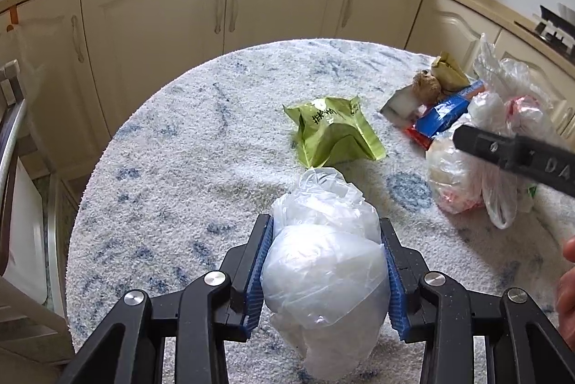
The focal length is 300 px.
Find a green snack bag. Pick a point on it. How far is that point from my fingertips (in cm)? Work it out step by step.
Where the fingertips would meet: pixel (324, 232), depth ≈ 13.1 cm
Green snack bag: pixel (334, 132), depth ≈ 20.8 cm
Ahead = object depth - fingertip depth = 20.8 - 13.1 = 7.7 cm
Right of the fingertips ≈ 0.7 cm
Down from the fingertips ≈ -5.0 cm
Straight-line distance = √(ahead² + right² + down²) = √(7.7² + 0.7² + (-5.0)²) = 9.2 cm
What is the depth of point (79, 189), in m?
0.89
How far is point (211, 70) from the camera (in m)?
0.30
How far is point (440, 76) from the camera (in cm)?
28.8
